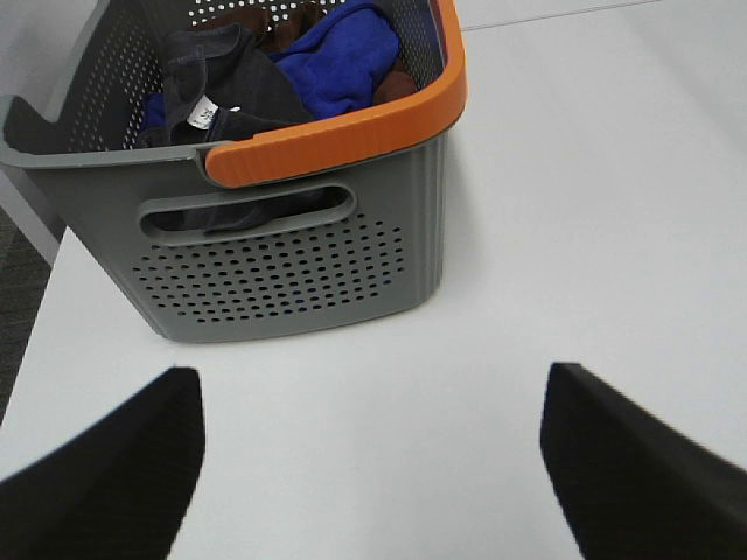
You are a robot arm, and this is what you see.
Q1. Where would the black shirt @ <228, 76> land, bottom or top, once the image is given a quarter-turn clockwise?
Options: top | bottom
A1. top

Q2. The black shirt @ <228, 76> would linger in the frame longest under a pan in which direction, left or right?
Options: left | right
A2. left

